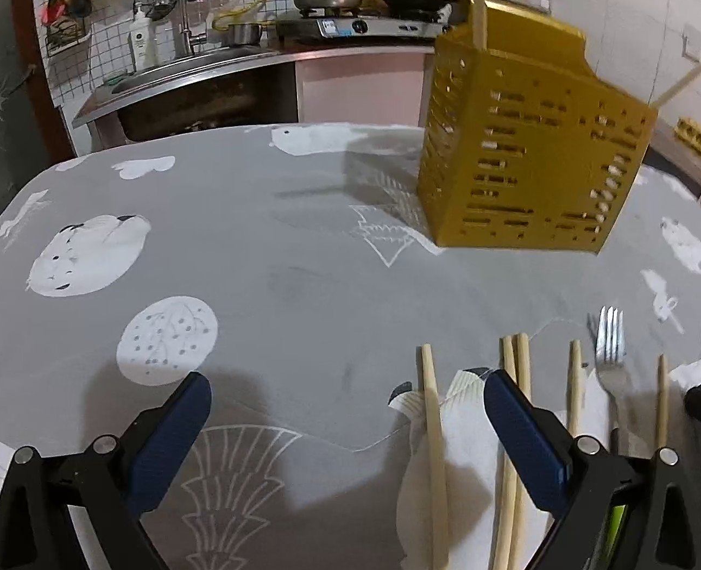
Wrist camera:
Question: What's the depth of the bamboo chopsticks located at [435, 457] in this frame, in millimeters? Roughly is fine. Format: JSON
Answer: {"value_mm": 128}

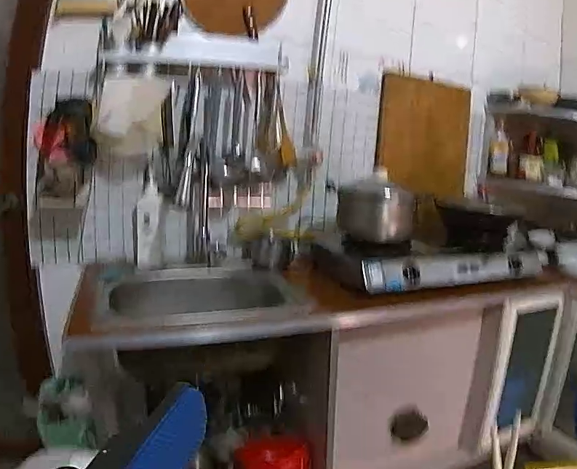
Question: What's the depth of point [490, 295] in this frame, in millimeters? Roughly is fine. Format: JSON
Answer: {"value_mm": 1205}

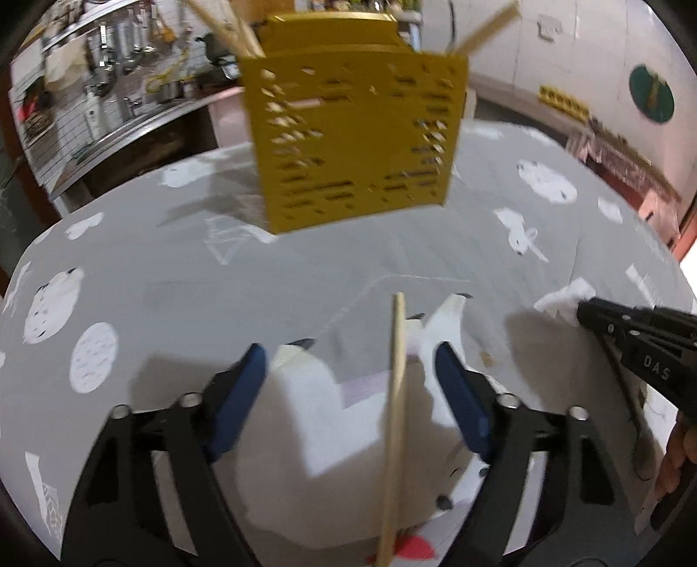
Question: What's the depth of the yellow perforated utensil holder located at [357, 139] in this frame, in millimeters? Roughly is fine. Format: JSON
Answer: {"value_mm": 160}

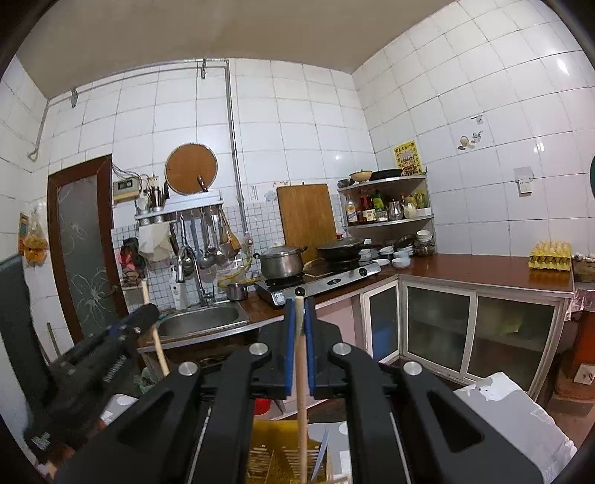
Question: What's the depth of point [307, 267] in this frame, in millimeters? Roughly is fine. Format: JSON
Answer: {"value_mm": 1551}

